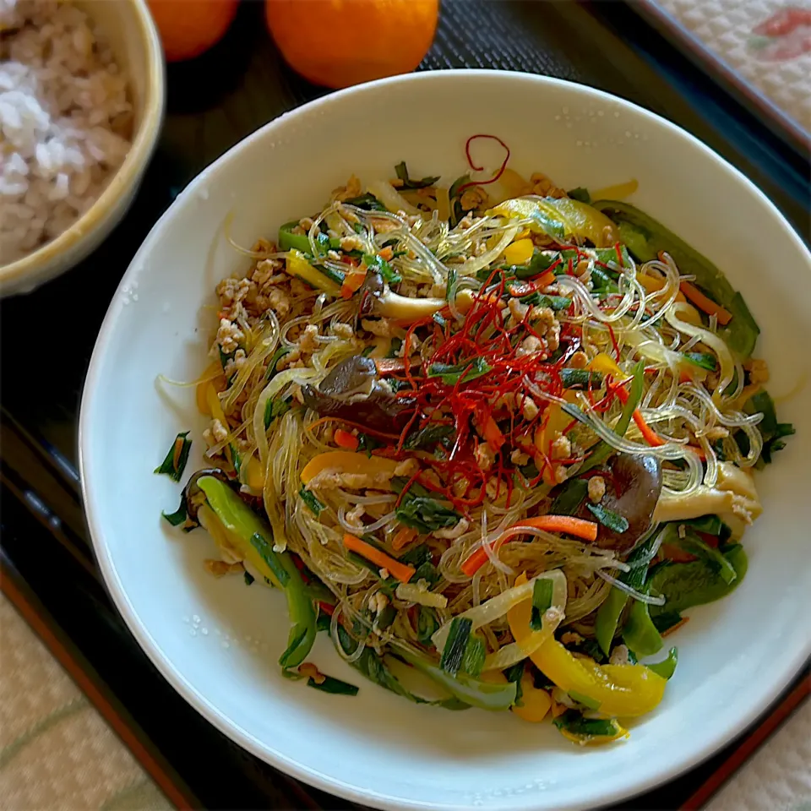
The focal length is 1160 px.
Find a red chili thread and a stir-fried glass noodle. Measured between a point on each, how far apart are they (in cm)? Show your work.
Red chili thread: at (482, 167), depth ≈ 37.9 cm
Stir-fried glass noodle: at (483, 440), depth ≈ 32.9 cm
Offset across the image ≈ 8.8 cm
Depth offset = 37.9 - 32.9 = 5.0 cm
Distance = sqrt(offset across the image^2 + depth offset^2) = sqrt(8.8^2 + 5.0^2) = 10.1 cm
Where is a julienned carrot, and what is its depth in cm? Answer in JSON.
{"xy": [536, 524], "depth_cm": 32.4}
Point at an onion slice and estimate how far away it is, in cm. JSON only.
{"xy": [505, 604], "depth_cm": 32.5}
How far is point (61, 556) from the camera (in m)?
0.375
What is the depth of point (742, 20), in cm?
41.2
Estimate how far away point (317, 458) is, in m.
0.336
